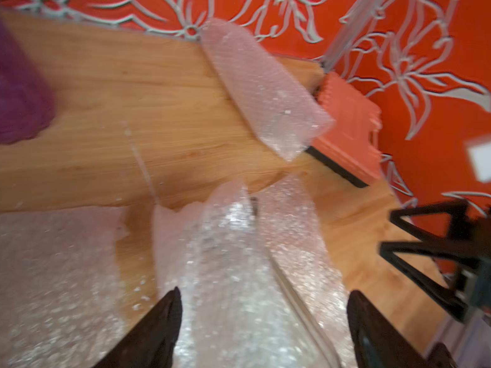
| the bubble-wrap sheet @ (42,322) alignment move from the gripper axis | 213 millimetres to the left, 113 millimetres down |
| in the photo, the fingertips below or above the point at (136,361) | above |
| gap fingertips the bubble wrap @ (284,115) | 296 millimetres |
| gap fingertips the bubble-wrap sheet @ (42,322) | 249 millimetres |
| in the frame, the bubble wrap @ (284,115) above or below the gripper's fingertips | above |
